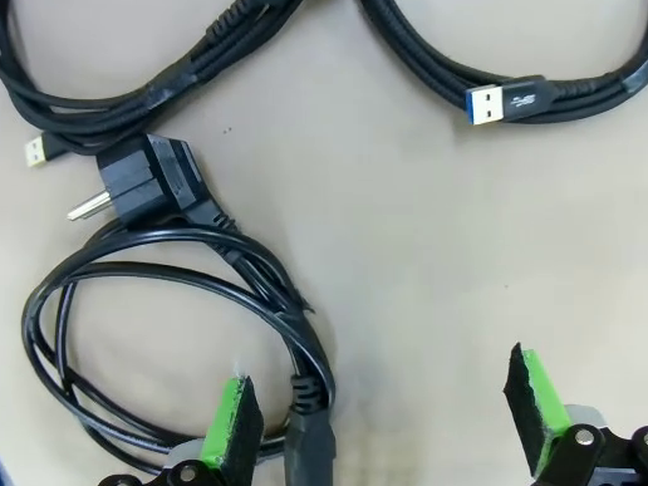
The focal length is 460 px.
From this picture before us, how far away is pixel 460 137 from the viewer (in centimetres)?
17.5

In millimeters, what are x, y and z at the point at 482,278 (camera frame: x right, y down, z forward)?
(70, 15, 193)

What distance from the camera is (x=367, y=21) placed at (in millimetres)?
163

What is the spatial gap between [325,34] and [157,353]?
0.553ft

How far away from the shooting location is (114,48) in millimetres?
170

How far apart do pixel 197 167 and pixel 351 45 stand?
0.076 m

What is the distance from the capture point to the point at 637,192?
0.175 meters

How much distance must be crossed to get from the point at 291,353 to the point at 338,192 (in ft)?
0.231

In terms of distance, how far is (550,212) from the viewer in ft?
0.596

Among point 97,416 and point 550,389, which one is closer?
point 550,389

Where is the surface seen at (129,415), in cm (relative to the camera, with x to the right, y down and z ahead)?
(-11.0, 9.6, 22.9)

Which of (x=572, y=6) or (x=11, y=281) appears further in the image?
(x=11, y=281)

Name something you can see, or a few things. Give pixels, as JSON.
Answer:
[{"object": "coiled cable", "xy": [315, 386]}]

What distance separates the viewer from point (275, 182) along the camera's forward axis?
0.186m

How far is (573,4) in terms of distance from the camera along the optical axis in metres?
0.153

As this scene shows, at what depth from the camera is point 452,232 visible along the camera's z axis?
0.187 meters

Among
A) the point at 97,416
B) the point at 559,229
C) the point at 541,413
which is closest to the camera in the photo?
the point at 541,413

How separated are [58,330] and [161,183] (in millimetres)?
111
